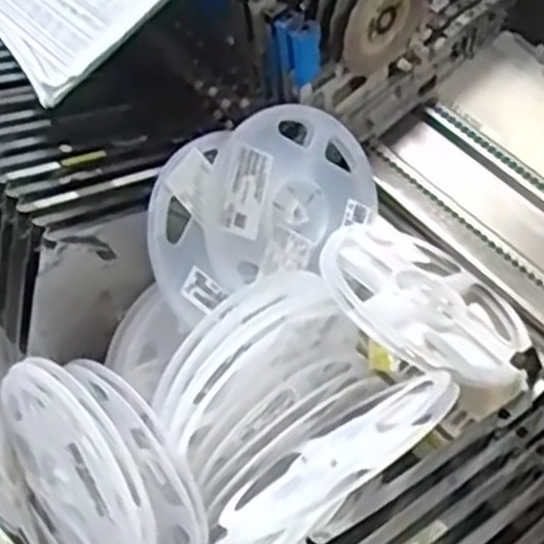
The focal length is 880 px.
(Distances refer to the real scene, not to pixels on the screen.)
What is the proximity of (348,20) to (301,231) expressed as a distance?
0.568 ft

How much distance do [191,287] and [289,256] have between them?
89 mm

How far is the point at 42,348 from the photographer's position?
26.70 inches

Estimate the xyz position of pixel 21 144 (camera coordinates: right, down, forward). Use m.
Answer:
(-0.195, -0.099, 0.670)

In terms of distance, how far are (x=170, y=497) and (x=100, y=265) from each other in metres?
0.18

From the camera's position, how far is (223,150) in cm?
66.5

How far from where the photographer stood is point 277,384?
63.7 cm

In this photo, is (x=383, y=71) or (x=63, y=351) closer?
(x=63, y=351)

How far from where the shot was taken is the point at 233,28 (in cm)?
74.7

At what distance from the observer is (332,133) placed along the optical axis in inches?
28.80

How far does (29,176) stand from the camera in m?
0.63

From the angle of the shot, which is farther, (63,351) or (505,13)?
(505,13)

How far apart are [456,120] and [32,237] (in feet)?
1.50

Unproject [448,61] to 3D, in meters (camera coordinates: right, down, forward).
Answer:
(0.171, -0.204, 0.848)

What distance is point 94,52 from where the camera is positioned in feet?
2.19

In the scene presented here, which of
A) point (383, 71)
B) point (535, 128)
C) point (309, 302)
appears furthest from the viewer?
point (535, 128)

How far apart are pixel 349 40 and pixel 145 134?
7.38 inches

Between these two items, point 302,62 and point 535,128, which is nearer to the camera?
point 302,62

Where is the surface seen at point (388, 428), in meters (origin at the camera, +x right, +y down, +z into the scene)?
(0.072, 0.096, 0.562)

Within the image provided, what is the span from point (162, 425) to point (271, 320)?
0.10 metres

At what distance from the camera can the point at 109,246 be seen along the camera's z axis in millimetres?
643

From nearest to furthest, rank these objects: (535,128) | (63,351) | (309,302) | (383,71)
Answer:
(309,302)
(63,351)
(383,71)
(535,128)

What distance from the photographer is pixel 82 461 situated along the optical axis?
599mm
